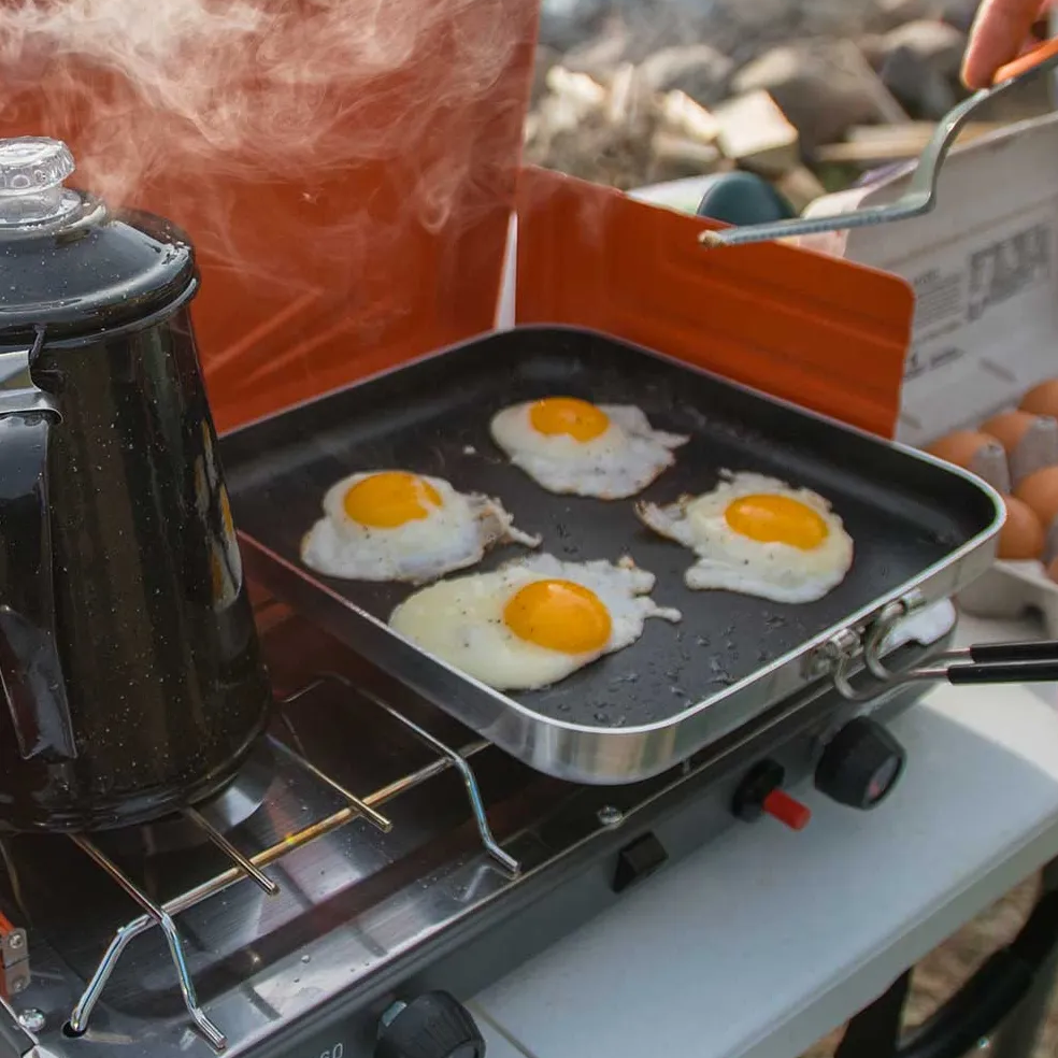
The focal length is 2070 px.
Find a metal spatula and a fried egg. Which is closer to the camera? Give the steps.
Metal spatula: at (935, 146), depth ≈ 90.3 cm
Fried egg: at (529, 618), depth ≈ 80.2 cm
Comparison: 80.2 < 90.3
Closer: fried egg
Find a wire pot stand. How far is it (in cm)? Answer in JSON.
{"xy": [272, 852], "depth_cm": 71.0}
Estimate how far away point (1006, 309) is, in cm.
111.4
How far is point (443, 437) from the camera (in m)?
0.946
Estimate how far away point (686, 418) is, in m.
0.967
